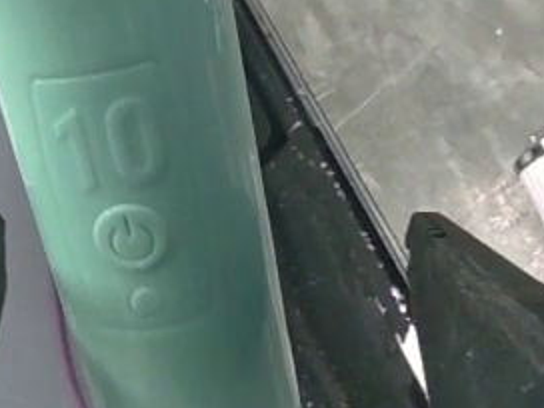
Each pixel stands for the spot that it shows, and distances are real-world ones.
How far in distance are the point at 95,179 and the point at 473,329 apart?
0.051 meters

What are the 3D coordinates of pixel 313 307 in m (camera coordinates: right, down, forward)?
(0.016, 0.042, 0.368)

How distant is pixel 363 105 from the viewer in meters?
0.367

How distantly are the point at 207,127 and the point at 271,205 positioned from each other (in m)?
0.278

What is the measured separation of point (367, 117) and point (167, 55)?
0.265 m

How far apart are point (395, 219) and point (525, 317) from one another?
0.825 feet

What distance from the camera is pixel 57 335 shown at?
47.9cm

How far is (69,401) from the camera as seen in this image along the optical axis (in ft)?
1.523

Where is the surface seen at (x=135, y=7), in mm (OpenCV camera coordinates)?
(-16, -23, 100)

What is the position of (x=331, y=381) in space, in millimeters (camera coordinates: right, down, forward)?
(23, 70, 356)

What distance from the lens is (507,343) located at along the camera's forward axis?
9.7 cm

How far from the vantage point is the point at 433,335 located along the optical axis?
133mm

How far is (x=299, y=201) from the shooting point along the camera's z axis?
38.0 centimetres

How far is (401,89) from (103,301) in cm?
25.4

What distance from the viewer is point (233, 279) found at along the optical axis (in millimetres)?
122

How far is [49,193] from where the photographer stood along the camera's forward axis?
113mm

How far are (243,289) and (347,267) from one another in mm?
238

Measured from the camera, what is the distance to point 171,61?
0.106 m
